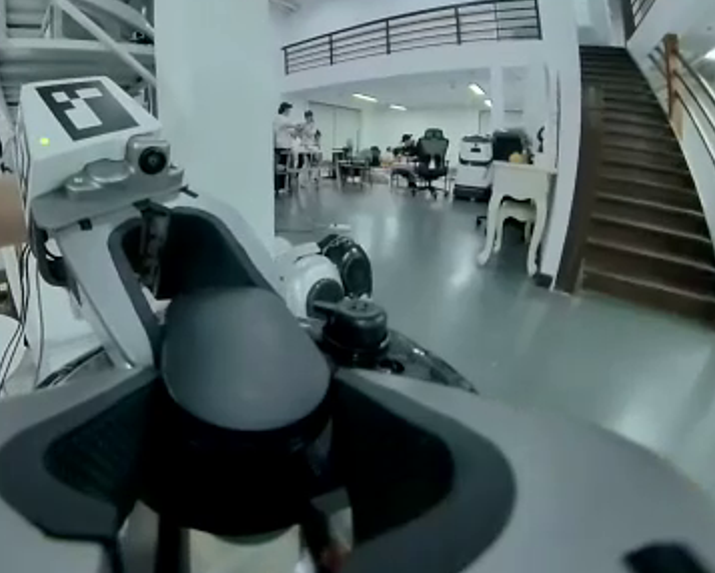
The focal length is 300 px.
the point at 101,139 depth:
0.4 feet
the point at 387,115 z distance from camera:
22.2 feet
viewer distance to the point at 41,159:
0.3 feet
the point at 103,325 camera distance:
0.3 feet
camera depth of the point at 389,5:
15.9 feet
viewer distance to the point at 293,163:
15.5 feet
